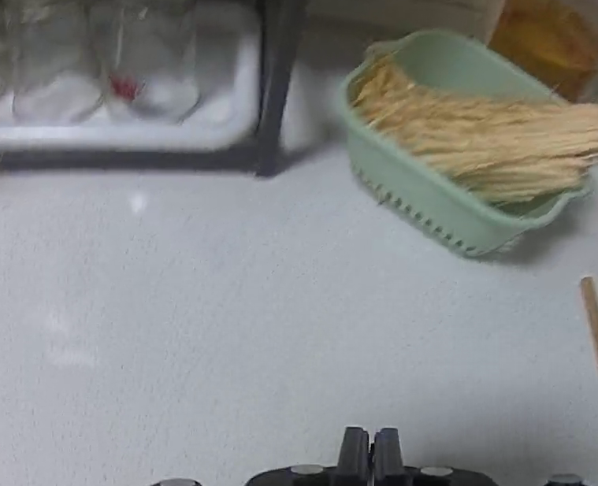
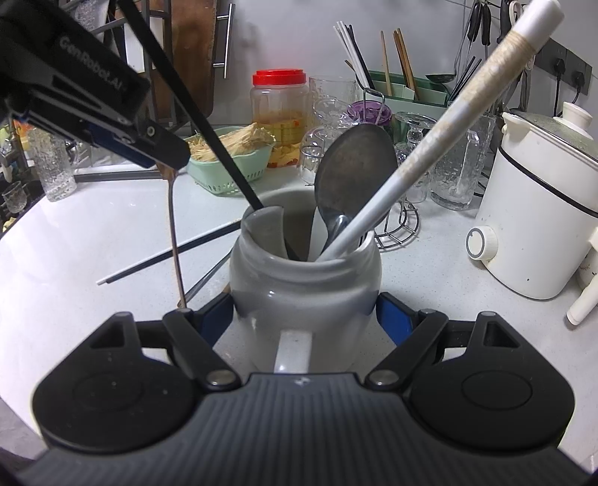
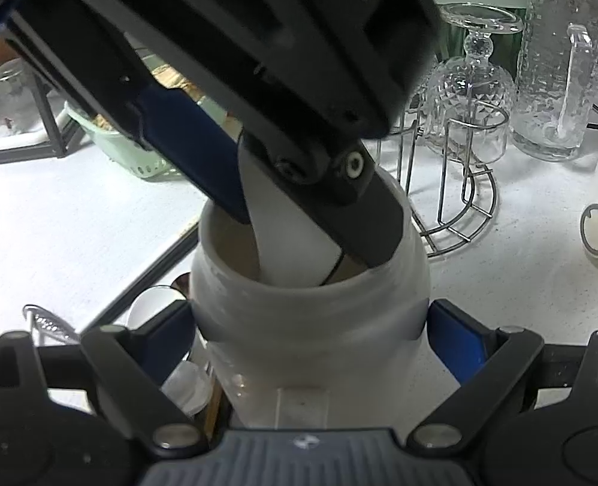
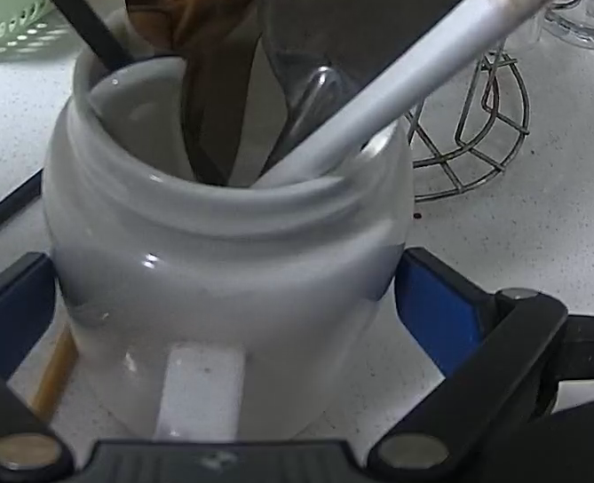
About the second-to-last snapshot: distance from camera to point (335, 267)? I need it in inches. approx. 4.9in
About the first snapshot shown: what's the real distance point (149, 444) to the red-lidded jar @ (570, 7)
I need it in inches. approx. 13.5in
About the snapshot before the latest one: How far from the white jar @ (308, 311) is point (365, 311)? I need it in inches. approx. 0.6in
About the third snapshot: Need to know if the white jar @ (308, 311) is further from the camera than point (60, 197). no
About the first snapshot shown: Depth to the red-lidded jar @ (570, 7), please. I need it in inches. approx. 12.8in
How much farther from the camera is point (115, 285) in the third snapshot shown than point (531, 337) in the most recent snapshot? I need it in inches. 7.8in
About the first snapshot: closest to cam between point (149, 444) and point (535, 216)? point (149, 444)
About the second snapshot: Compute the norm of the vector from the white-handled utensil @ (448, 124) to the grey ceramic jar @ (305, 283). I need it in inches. approx. 2.8in
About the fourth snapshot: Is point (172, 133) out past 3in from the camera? yes
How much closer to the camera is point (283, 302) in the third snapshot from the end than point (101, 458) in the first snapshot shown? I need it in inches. 5.5in
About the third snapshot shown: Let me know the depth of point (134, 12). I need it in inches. approx. 2.0in
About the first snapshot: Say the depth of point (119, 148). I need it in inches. approx. 12.8in
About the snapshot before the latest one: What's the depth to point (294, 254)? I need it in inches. approx. 4.7in
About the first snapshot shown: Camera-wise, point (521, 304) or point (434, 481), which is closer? point (434, 481)
